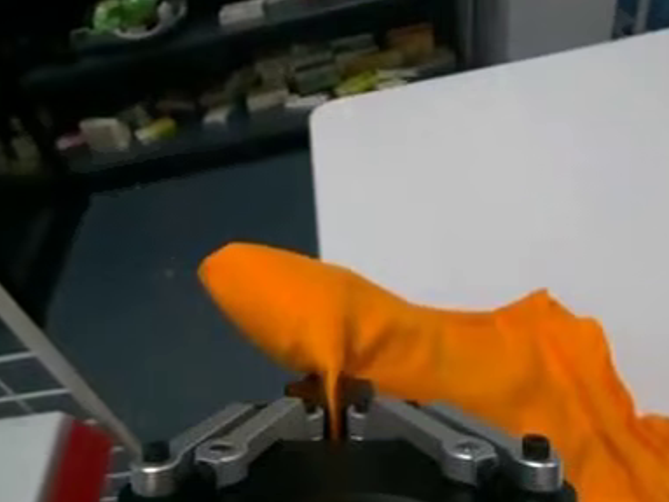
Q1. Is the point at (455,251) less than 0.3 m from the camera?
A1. No

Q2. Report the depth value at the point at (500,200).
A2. 0.487 m

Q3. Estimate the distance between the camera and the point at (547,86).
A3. 0.585 m

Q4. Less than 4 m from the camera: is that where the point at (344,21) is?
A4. Yes

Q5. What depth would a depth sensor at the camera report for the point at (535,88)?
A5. 0.587 m

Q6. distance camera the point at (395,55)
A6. 1.860 m

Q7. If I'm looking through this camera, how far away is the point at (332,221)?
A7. 0.508 m

